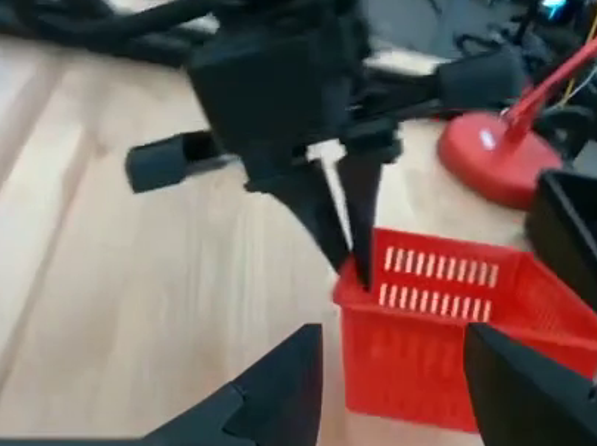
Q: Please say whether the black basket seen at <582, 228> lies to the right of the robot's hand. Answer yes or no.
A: Yes.
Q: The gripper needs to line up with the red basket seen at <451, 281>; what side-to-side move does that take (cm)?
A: Right 5.3 centimetres.
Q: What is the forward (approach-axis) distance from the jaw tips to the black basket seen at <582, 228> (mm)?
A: 275 millimetres.
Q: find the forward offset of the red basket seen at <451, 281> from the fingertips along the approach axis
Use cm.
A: 17.7 centimetres.
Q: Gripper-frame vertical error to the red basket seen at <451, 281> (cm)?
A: Down 6.0 centimetres.
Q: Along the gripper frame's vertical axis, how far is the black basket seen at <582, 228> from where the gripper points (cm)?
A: Down 5.5 centimetres.
